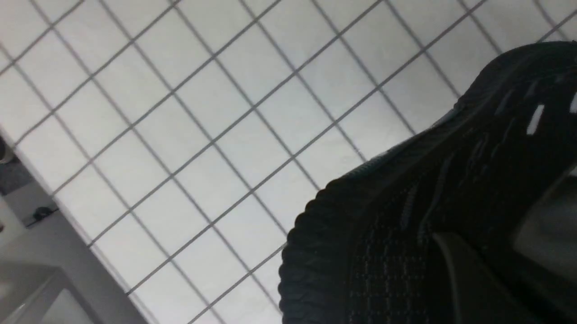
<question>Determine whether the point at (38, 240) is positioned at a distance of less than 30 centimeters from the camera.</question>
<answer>No.</answer>
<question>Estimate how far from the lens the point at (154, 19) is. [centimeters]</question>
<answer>29.8 centimeters.</answer>
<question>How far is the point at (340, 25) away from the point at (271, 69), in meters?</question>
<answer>0.058 meters.</answer>
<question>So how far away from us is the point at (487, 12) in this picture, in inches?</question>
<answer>11.2 inches.</answer>
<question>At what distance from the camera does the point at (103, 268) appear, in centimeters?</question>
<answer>31.0 centimeters.</answer>
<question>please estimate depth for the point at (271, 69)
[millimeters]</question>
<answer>293 millimeters.</answer>
